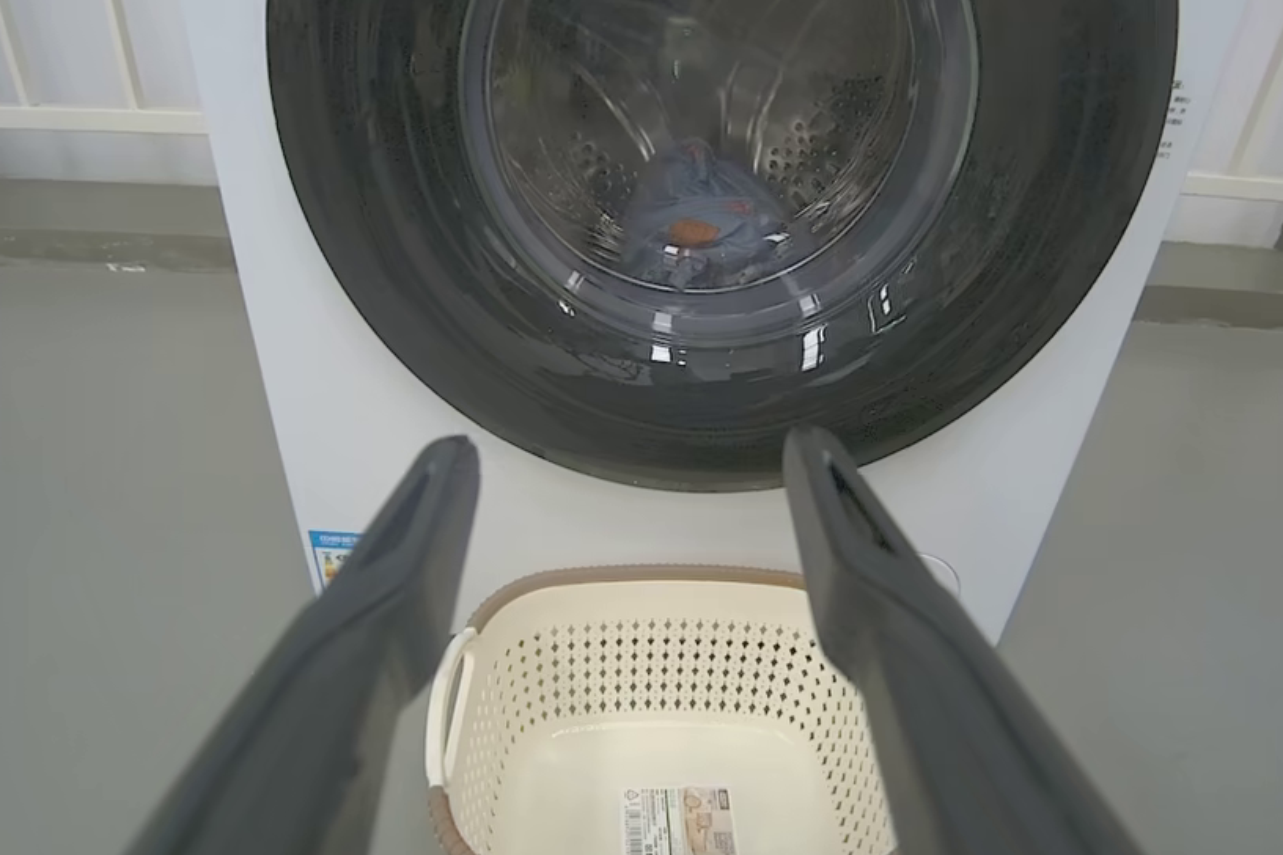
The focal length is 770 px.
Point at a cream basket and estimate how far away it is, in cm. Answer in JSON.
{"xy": [637, 679], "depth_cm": 57.8}
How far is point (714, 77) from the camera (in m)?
0.485
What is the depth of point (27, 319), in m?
1.015
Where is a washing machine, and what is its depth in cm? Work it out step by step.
Position in the image: (708, 58)
Endpoints: (225, 204), (1170, 204)
Apparent span = 1170 − 225 = 945 px
Real span ≈ 56.1 cm
Distance = focal length × real span ÷ apparent span = 770 × 56.1 ÷ 945 = 45.7 cm
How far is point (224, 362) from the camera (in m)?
0.957
